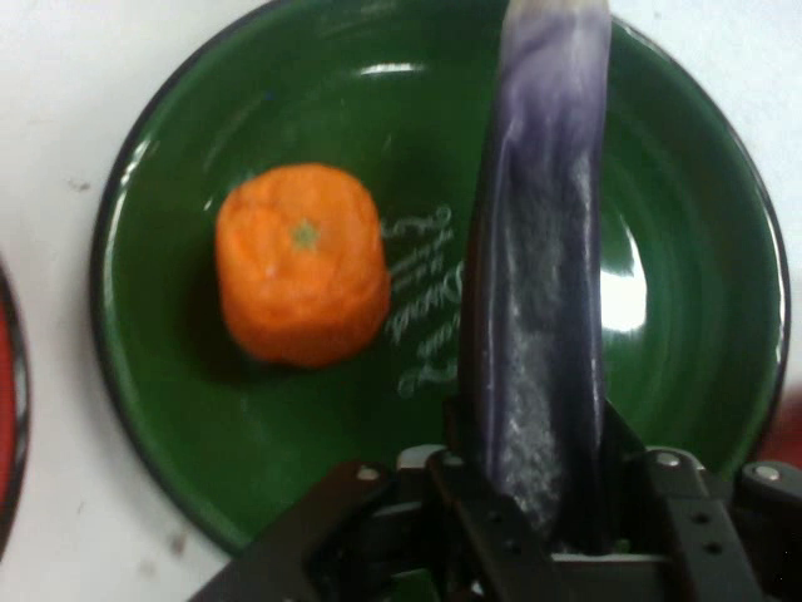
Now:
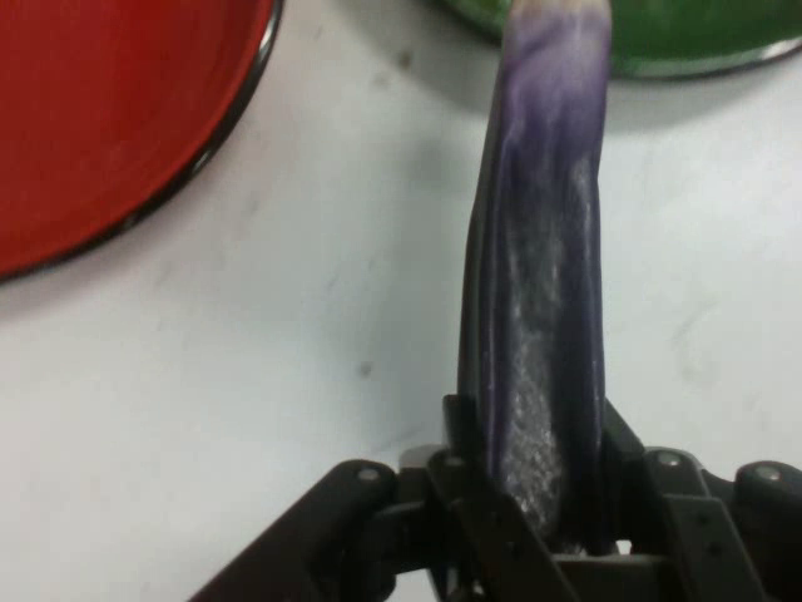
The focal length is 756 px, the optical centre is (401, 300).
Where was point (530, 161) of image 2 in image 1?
moved
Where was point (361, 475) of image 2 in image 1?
on the gripper
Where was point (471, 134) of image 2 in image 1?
out of view
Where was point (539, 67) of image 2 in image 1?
moved
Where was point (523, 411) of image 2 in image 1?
moved
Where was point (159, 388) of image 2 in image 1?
out of view
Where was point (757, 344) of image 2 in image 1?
out of view
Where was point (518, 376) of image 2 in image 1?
moved
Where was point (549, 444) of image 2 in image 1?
moved
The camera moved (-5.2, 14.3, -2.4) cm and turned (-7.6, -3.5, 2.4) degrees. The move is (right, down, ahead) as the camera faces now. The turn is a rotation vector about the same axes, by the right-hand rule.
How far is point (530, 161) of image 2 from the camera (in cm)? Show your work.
Same point in image 1: it moved, so can't triangulate
Depth ≈ 16.8 cm
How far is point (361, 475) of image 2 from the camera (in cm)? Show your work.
Same point in image 1: it moves with the camera, so can't triangulate
Depth ≈ 13.2 cm
